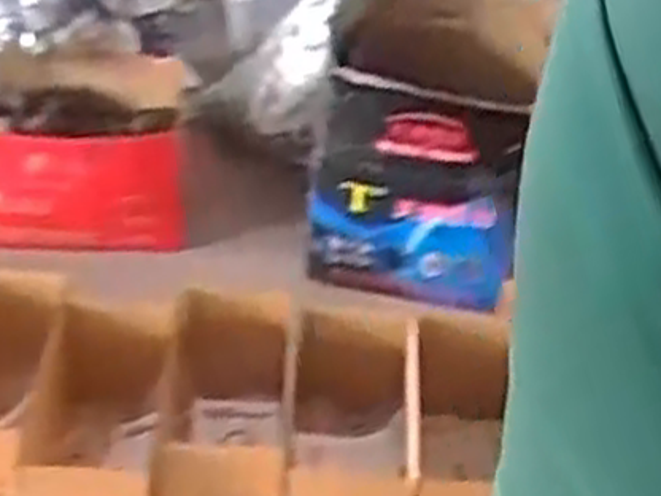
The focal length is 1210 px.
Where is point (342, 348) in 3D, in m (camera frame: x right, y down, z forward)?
(0.019, 0.166, 1.987)

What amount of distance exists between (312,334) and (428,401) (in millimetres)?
214

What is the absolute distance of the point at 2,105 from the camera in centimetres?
240.5

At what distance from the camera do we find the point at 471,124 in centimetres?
195.6

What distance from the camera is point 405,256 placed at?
2160 mm

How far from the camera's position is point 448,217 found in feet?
6.945

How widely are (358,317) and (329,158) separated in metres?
0.273

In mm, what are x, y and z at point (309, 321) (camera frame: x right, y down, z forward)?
(-35, 120, 1969)

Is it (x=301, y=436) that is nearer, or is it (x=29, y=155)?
(x=301, y=436)

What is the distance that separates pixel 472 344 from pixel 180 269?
58.9 centimetres

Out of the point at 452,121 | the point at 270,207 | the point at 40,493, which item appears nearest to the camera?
the point at 40,493

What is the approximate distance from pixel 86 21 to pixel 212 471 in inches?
41.71

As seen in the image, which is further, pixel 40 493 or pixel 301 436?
pixel 301 436

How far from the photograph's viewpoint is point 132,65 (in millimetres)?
2477

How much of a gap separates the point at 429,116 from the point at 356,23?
20.9 centimetres

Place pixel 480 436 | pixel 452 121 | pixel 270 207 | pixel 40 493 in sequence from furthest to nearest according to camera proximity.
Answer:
pixel 270 207, pixel 452 121, pixel 480 436, pixel 40 493

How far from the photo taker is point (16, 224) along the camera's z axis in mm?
2241

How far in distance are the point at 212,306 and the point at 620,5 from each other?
1.606m

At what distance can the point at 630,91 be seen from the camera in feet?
0.769

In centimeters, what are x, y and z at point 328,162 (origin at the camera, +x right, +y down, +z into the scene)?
(-0.4, -14.4, 204.6)

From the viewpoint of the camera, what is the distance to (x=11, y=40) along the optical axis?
2.405 meters

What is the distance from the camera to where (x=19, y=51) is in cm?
240.6

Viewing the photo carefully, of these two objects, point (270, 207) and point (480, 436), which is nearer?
point (480, 436)
